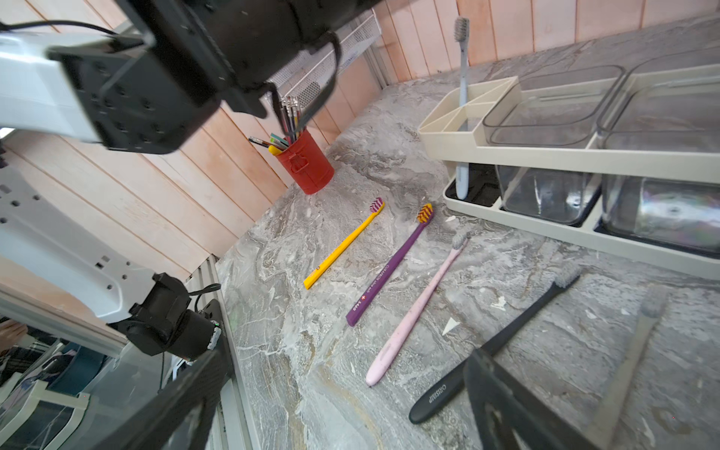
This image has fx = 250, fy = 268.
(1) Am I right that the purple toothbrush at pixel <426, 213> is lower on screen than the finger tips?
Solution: No
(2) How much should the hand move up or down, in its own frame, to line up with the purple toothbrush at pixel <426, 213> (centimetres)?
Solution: Down by 5.4 centimetres
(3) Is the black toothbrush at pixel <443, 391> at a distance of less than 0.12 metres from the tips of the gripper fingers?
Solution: No
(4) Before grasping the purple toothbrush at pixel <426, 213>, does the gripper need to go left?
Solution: No
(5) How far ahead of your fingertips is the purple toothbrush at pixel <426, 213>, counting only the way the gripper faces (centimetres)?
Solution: Around 24.9 centimetres
